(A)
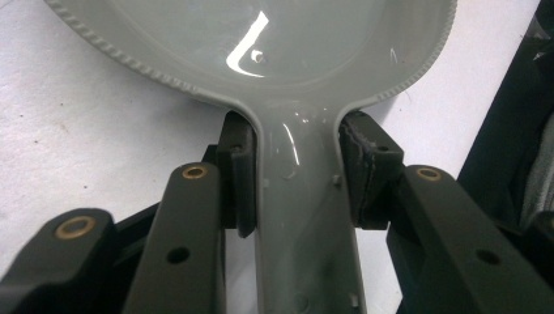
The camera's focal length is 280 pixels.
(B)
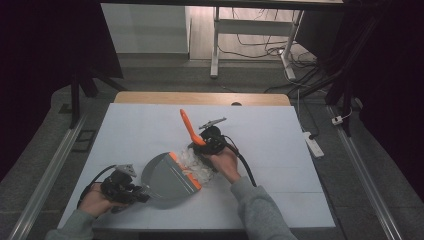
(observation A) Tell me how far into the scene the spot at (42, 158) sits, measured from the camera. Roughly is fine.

Relative to the camera, the spot at (42, 158) sits at a depth of 97 millimeters.

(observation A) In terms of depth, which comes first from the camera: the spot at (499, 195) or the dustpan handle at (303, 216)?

Of the spot at (499, 195) and the dustpan handle at (303, 216), the camera is closer to the dustpan handle at (303, 216).

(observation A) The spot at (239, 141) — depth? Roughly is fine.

The spot at (239, 141) lies at roughly 84 millimeters from the camera.

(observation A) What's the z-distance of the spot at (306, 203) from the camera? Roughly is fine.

The spot at (306, 203) has a depth from the camera of 89 millimeters.

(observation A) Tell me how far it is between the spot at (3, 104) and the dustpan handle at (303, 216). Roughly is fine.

From the spot at (3, 104) to the dustpan handle at (303, 216) it is 108 millimeters.

